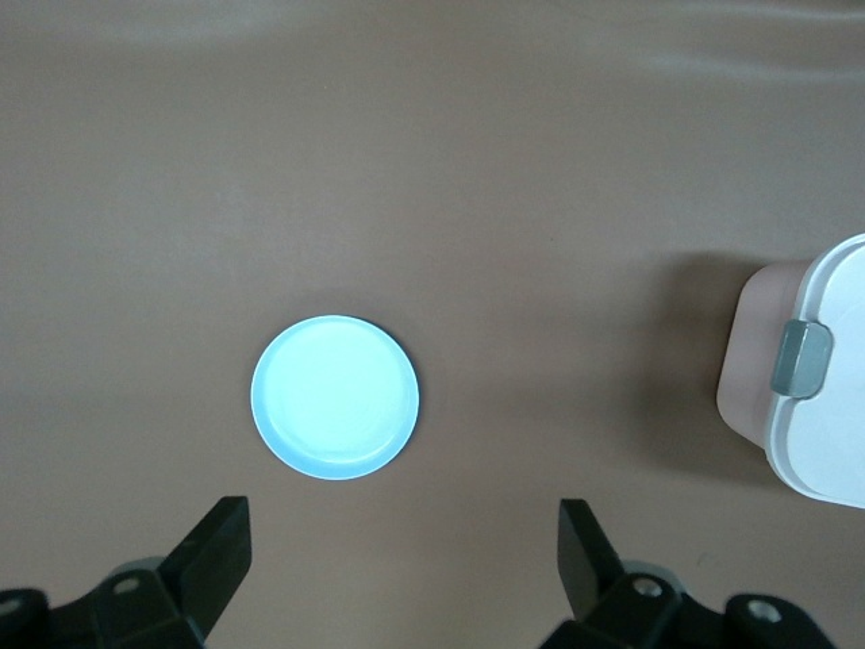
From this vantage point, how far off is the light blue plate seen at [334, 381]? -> 0.595 m.
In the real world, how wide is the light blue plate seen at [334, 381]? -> 0.187 m.
